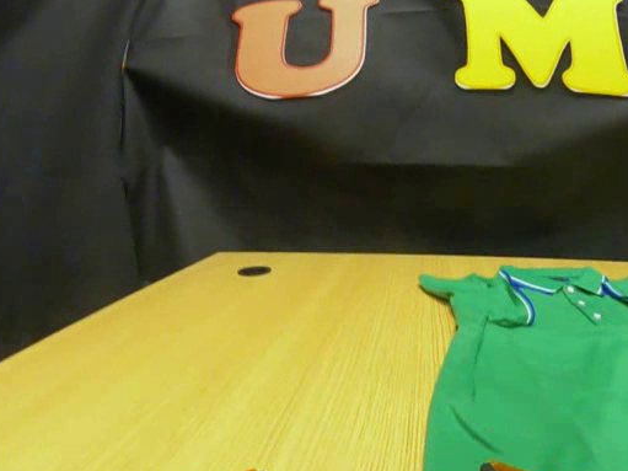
Operator: does point (420, 135) exceed 100 centimeters in distance from the camera
(Y/N)
Robot: N
Operator: does point (235, 44) exceed 40 centimeters in distance from the camera
(Y/N)
Robot: Y
Operator: does the light wooden table located at (160, 399) exceed 70 centimeters in distance from the camera
(Y/N)
Robot: N
Operator: does point (456, 221) exceed 120 centimeters in distance from the camera
(Y/N)
Robot: N
Operator: does point (476, 365) exceed 10 centimeters in distance from the camera
(Y/N)
Robot: Y
